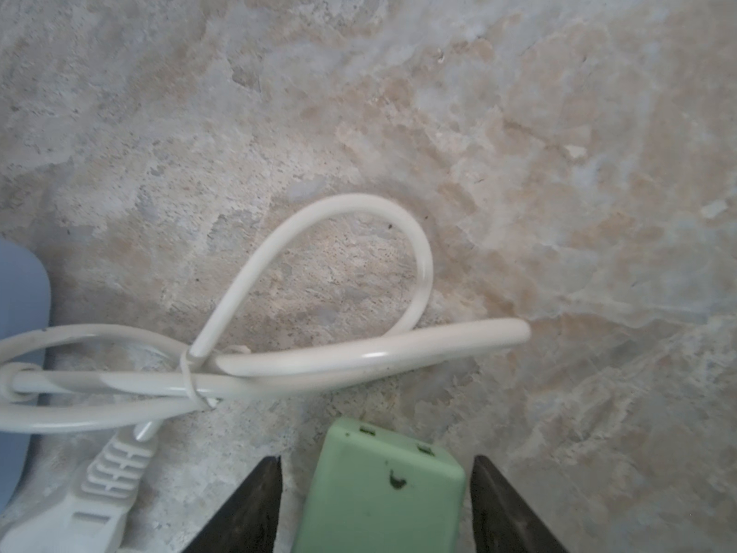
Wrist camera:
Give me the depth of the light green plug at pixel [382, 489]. 78 mm
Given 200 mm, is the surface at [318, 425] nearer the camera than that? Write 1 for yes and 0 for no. 1
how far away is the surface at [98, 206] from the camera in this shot 126 mm
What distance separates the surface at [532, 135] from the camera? 129 mm
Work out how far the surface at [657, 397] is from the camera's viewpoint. 106 mm
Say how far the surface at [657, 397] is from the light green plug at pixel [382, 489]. 101 mm
